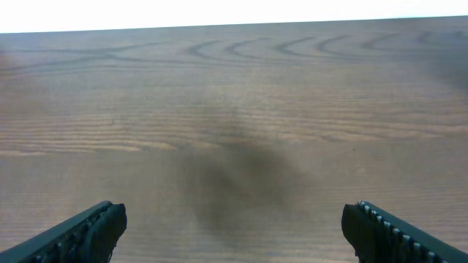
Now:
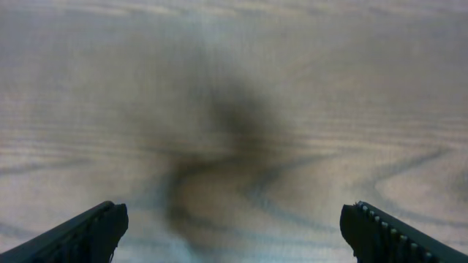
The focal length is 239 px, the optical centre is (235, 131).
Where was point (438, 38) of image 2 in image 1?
[378, 161]
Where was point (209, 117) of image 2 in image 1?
[195, 237]
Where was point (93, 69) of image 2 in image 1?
[112, 196]
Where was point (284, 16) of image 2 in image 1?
[256, 147]
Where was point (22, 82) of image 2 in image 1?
[59, 209]
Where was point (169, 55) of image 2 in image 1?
[168, 184]
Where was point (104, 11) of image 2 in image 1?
[123, 147]
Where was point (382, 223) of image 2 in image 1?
on the gripper
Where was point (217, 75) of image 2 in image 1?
[203, 200]
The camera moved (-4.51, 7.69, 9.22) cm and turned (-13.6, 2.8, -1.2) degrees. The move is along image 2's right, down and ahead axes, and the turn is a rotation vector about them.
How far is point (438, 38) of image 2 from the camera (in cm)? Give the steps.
In image 1: (378, 161)
Lens distortion: small
Corrected for the turn = (378, 161) rotated by (13.6, -2.8, 1.2) degrees = (362, 107)
Disparity in x = 362 - 438 = -76 px
Pixels from centre = 362 - 235 = 127 px
Depth = (focal length * move right - pixels from centre * move ahead) / disparity = (239 * (-4.51) - 127 * 9.22) / (-76) = (-1077.89 - 1170.94) / (-76) = -2248.83 / (-76) = 29.6 cm
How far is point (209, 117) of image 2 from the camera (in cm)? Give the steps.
In image 1: (195, 237)
Lens distortion: small
Corrected for the turn = (195, 237) rotated by (13.6, -2.8, 1.2) degrees = (185, 174)
Disparity in y = 174 - 117 = 57 px
Pixels from centre = 174 - 131 = 43 px
Depth = (focal length * move down - pixels from centre * move ahead) / disparity = (239 * 7.69 - 43 * 9.22) / 57 = (1837.91 - 396.46) / 57 = 1441.45 / 57 = 25.3 cm
